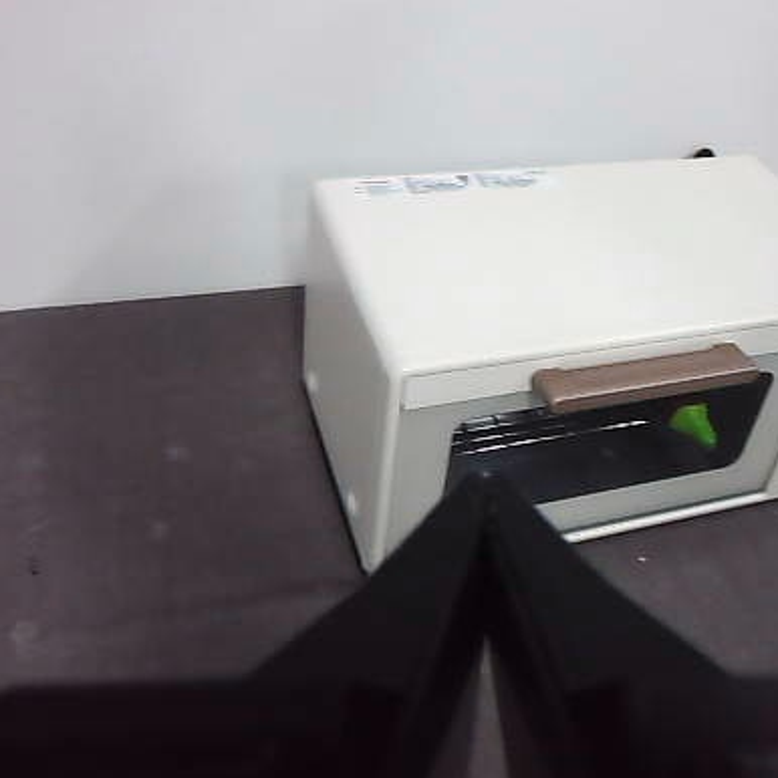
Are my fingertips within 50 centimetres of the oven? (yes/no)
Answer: Yes
